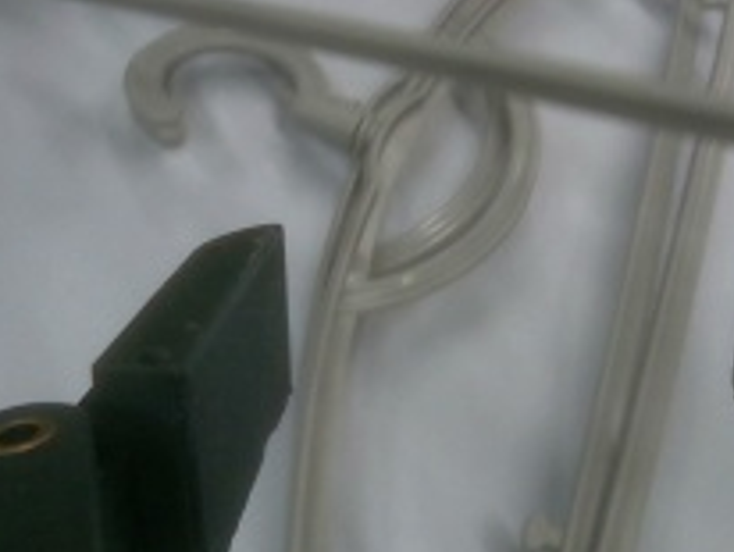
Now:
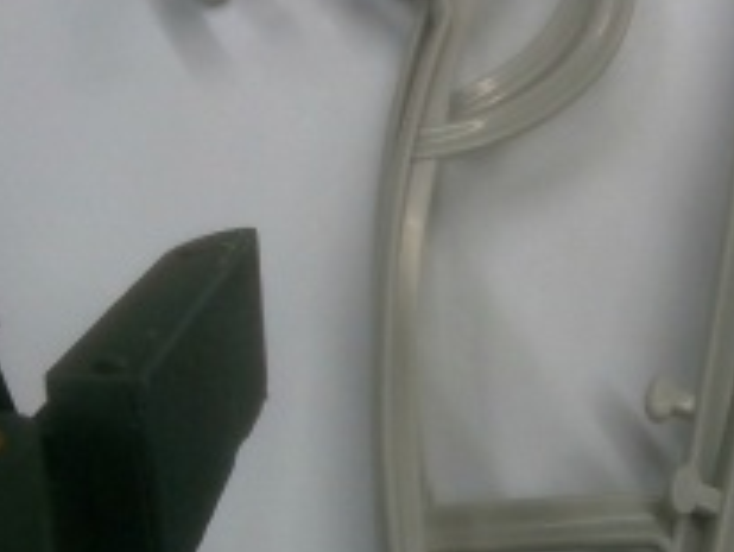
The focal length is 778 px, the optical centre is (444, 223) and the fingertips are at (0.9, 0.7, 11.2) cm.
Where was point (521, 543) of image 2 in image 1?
out of view
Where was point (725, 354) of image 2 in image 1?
[590, 489]
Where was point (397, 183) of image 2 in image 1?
[321, 330]
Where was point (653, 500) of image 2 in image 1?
out of view
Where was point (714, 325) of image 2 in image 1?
[583, 468]
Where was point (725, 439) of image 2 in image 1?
out of view
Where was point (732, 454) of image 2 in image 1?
out of view
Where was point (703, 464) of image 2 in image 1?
out of view
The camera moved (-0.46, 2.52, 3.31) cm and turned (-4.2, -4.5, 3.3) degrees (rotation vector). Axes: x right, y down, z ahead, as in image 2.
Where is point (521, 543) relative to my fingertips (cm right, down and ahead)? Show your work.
Same point in image 1: out of view, so can't triangulate
Depth ≈ 16.0 cm
Right of the camera = (x - centre x) * depth / focal length = (521 - 444) * 16.0 / 778 = 1.6 cm
Down from the camera = (y - centre y) * depth / focal length = (543 - 223) * 16.0 / 778 = 6.6 cm
From the fingertips = (right, down, depth) - fingertips = (1.6, 6.6, 16.0) - (0.9, 0.7, 11.2) = (0.7, 5.9, 4.8) cm
Is that point where the fingertips would close? no
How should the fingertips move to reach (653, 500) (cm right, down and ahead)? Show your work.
Same point in image 1: out of view, so can't triangulate
Depth ≈ 16.4 cm
Right of the camera = (x - centre x) * depth / focal length = (653 - 444) * 16.4 / 778 = 4.4 cm
Down from the camera = (y - centre y) * depth / focal length = (500 - 223) * 16.4 / 778 = 5.8 cm
From the fingertips = (right, down, depth) - fingertips = (4.4, 5.8, 16.4) - (0.9, 0.7, 11.2) = (3.5, 5.1, 5.2) cm
Is that point where the fingertips would close? no
